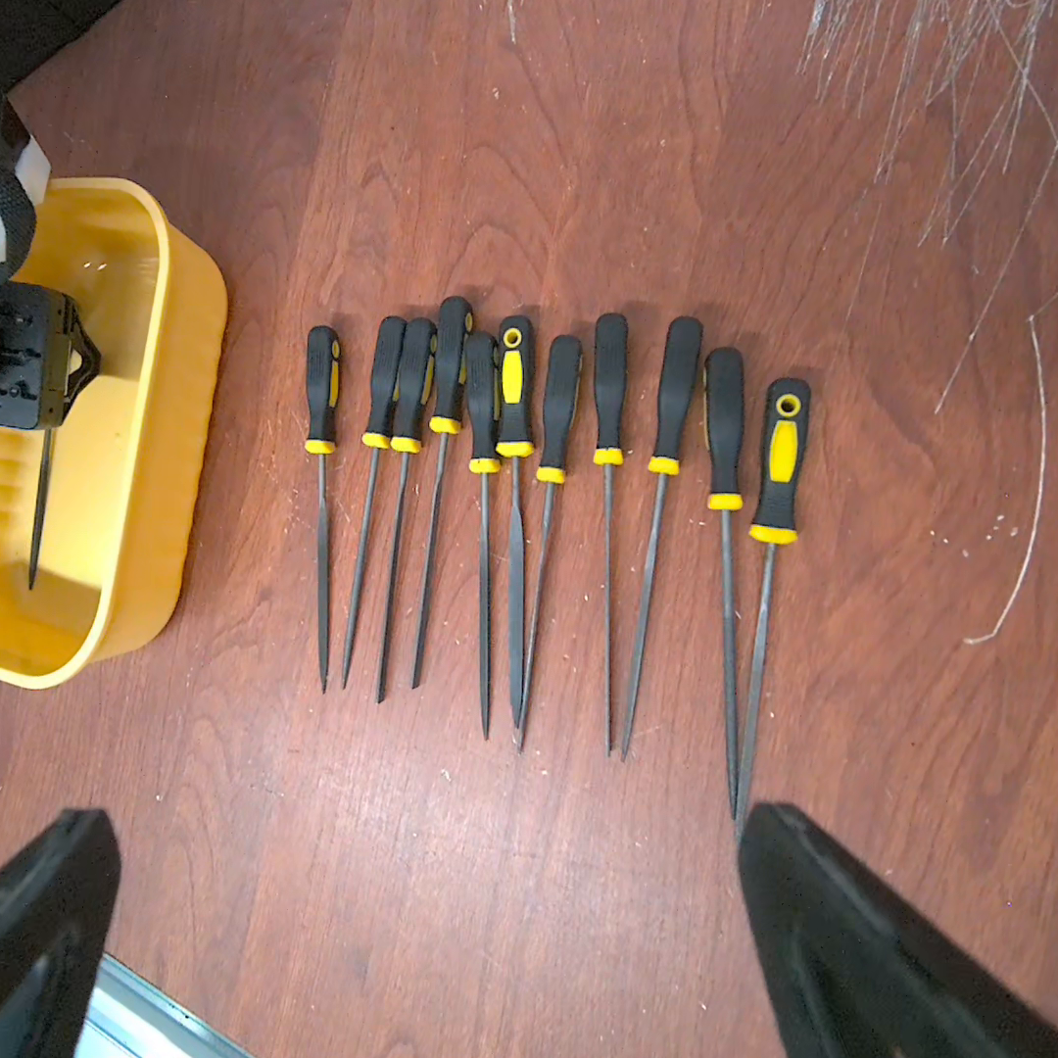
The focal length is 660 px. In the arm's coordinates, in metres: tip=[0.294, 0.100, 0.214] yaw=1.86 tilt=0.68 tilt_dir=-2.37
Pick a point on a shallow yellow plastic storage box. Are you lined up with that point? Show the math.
Shallow yellow plastic storage box: pixel (114, 257)
Going straight down, the gripper lands at: (602, 664)
Gap right in the picture ≈ -0.290 m
Gap up in the picture ≈ 0.214 m
Picture right, in the arm's axes = (cos(yaw), sin(yaw)) = (cos(1.86), sin(1.86)) = (-0.285, 0.958)
Picture up, in the arm's axes = (-sin(yaw), cos(yaw)) = (-0.958, -0.285)
Move = gap right × picture right + gap up × picture up = -0.290 × (-0.285, 0.958) + 0.214 × (-0.958, -0.285) = (-0.122, -0.339) m
Target = tip + move = (0.294, 0.100) + (-0.122, -0.339) = (0.172, -0.239) m
Length of the move = √((-0.122)² + (-0.339)²) = 0.360 m
Lined up (within 0.02 m)? 0.360 ≥ 0.02, so no
